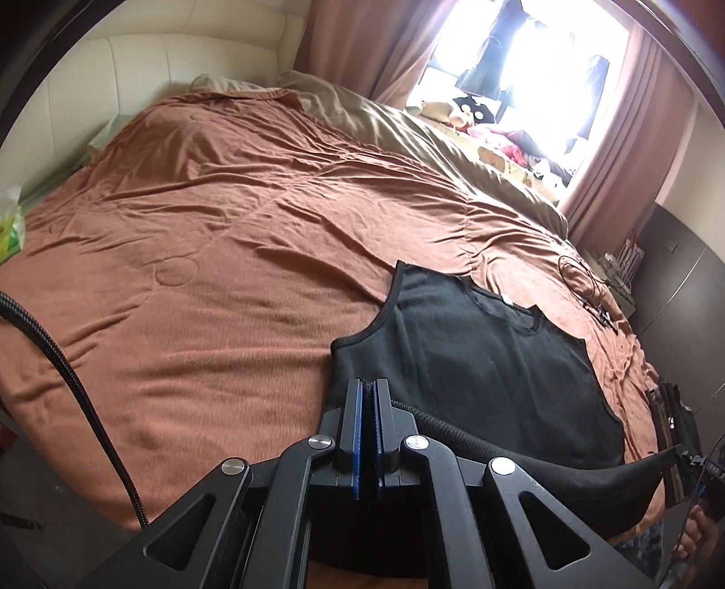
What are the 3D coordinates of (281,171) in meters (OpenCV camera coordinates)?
(-0.191, -0.326, 0.561)

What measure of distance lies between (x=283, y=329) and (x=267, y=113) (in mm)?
750

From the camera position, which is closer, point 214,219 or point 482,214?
point 214,219

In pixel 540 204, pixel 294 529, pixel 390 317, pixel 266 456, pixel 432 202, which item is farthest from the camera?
pixel 540 204

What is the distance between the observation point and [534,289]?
562mm

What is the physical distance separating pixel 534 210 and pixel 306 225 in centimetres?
108.6

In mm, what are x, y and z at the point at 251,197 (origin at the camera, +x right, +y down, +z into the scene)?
(-202, -208, 440)

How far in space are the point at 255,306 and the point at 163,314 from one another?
10.0 centimetres

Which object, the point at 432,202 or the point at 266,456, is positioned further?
the point at 432,202

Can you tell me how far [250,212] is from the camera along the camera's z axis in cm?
40.3

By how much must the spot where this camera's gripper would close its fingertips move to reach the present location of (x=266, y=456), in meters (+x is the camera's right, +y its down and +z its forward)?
(-0.070, 0.068, 0.043)

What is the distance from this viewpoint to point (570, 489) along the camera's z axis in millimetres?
153

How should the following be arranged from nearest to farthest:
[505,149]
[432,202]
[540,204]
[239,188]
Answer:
1. [239,188]
2. [432,202]
3. [540,204]
4. [505,149]

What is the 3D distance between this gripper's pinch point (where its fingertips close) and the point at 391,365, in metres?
0.141

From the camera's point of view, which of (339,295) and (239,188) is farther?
(239,188)

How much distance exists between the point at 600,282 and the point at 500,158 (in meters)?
1.034

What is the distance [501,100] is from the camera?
5.217 ft

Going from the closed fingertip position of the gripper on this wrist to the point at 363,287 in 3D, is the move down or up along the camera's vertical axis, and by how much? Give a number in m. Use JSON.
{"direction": "up", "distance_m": 0.066}

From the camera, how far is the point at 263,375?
223 mm

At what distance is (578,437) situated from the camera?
261 millimetres

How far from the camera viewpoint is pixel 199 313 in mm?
242

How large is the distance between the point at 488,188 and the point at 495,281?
744 millimetres

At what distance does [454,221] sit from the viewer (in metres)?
0.660

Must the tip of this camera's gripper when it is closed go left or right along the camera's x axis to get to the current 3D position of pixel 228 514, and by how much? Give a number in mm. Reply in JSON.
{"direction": "left", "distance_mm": 31}

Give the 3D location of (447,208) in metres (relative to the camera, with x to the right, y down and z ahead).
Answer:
(0.223, -0.282, 0.686)

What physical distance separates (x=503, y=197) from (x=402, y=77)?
0.840 meters

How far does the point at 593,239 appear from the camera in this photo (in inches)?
53.02
